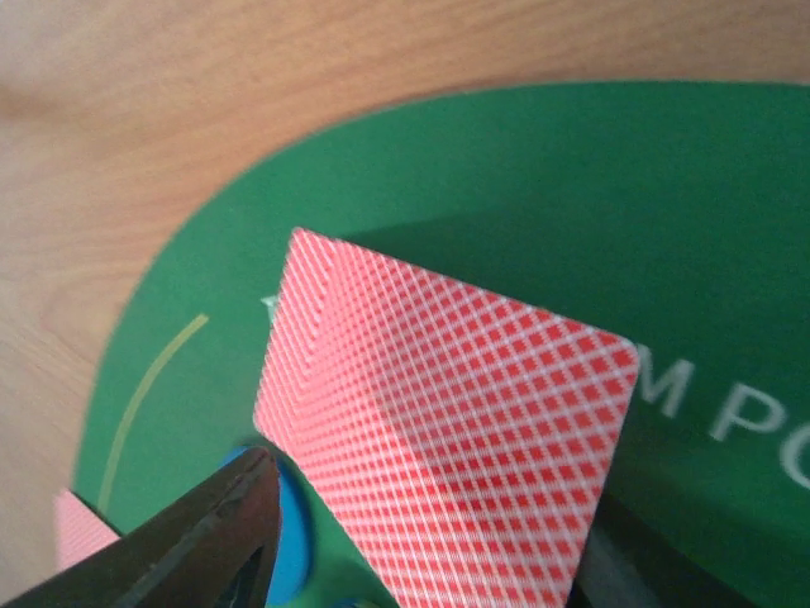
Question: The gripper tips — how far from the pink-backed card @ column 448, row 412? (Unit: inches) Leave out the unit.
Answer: 0.7

